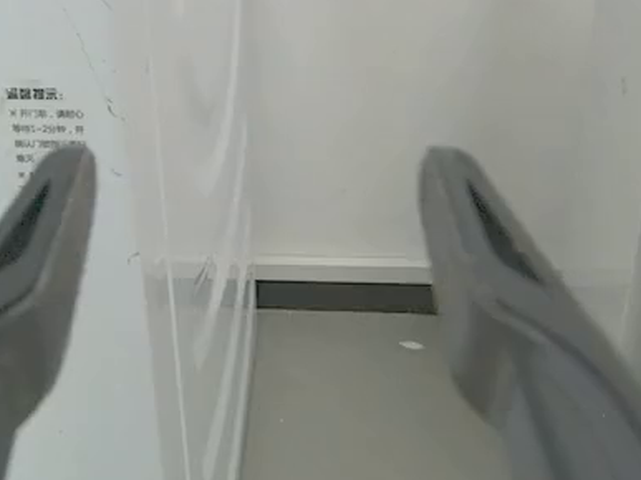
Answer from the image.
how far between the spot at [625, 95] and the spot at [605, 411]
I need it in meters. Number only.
0.549
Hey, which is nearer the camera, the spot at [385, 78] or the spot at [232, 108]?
spot at [232, 108]
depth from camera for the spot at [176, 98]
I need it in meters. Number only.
0.409
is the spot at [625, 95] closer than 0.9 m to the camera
yes
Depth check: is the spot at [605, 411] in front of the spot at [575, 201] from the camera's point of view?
yes
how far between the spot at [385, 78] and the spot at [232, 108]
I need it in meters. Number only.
0.231
